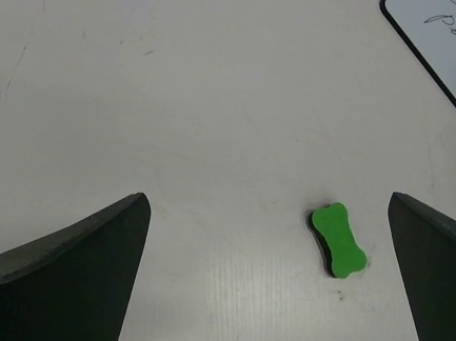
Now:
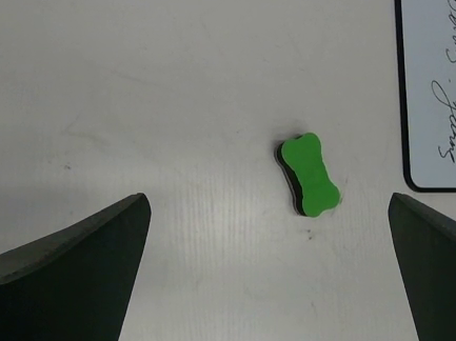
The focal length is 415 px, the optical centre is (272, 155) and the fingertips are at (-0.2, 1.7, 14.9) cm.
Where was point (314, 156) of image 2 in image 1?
[341, 223]
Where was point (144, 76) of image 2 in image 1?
[197, 156]
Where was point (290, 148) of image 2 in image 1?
[319, 216]
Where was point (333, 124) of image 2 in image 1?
[359, 194]
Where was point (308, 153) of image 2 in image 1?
[336, 220]
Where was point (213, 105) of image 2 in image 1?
[254, 180]
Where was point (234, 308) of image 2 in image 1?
out of view
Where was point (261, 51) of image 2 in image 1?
[294, 132]
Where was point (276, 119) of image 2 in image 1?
[307, 190]
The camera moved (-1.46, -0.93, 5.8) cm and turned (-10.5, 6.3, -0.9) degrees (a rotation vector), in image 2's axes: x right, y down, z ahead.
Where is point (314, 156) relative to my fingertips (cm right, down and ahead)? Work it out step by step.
In image 1: (341, 223)
Lens distortion: small
Corrected for the turn = (341, 223) rotated by (10.5, -6.3, 0.9) degrees = (294, 147)
Disparity in x = 294 - 314 = -20 px
Pixels from centre = 294 - 272 = 22 px
Depth = (focal length * move right - pixels from centre * move ahead) / disparity = (415 * (-1.46) - 22 * 5.8) / (-20) = (-605.9 - 127.6) / (-20) = -733.5 / (-20) = 36.7 cm
Right of the camera = (x - centre x) * depth / focal length = (314 - 272) * 36.7 / 415 = 3.7 cm
Down from the camera = (y - centre y) * depth / focal length = (156 - 155) * 36.7 / 415 = 0.1 cm
Offset = (right, down, depth) - fingertips = (3.7, 0.1, 36.7) - (-0.2, 1.7, 14.9) = (3.9, -1.6, 21.8) cm
Between the fingers? no
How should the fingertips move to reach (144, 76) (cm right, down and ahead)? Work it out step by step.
In image 1: (197, 156)
Lens distortion: small
Corrected for the turn = (197, 156) rotated by (10.5, -6.3, 0.9) degrees = (147, 76)
Disparity in x = 147 - 144 = 3 px, too small to triangulate
Depth by eye ≈ 33.0 cm
Right of the camera = (x - centre x) * depth / focal length = (144 - 272) * 33.0 / 415 = -10.2 cm
Down from the camera = (y - centre y) * depth / focal length = (76 - 155) * 33.0 / 415 = -6.3 cm
Offset = (right, down, depth) - fingertips = (-10.2, -6.3, 33.0) - (-0.2, 1.7, 14.9) = (-10.0, -8.0, 18.1) cm
Between the fingers? no
